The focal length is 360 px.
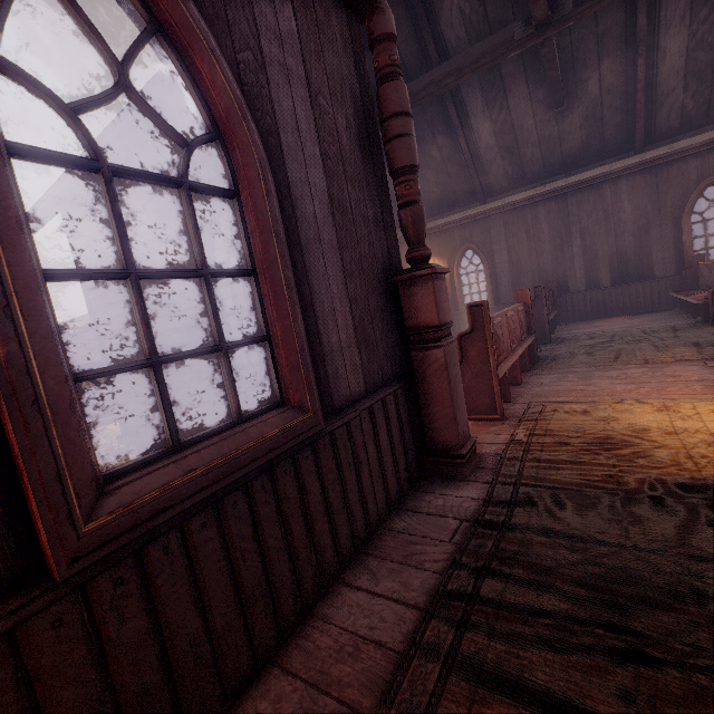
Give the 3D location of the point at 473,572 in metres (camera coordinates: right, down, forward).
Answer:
(0.60, 1.11, 1.83)

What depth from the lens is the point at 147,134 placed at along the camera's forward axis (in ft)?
14.8

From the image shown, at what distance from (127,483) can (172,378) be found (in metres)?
4.65

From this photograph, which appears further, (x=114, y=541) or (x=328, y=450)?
(x=328, y=450)

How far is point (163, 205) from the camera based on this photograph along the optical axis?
4609mm

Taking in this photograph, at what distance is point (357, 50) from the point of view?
2.82m

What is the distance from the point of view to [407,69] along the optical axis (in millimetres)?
9195

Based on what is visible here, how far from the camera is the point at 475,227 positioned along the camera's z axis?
11922 mm

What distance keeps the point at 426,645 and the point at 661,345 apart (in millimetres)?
6379

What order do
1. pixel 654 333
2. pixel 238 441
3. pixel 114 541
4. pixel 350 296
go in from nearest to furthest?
pixel 114 541, pixel 238 441, pixel 350 296, pixel 654 333

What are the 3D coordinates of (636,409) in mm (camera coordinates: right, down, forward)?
(2683, 509, 3428)

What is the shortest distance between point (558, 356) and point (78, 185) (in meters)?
8.02

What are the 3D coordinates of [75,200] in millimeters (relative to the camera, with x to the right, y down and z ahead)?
(-4642, -2583, 5883)

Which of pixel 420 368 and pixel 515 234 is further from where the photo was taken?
pixel 515 234

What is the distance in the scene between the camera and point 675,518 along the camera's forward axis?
75.8 inches

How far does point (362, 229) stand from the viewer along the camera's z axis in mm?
2629

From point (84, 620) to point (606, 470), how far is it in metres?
2.95

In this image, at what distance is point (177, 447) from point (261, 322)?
0.71 metres

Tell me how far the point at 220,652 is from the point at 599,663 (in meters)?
1.42

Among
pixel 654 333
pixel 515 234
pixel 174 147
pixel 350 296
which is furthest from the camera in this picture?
pixel 515 234

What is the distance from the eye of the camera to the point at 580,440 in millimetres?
3039

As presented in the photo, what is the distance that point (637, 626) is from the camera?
139 centimetres
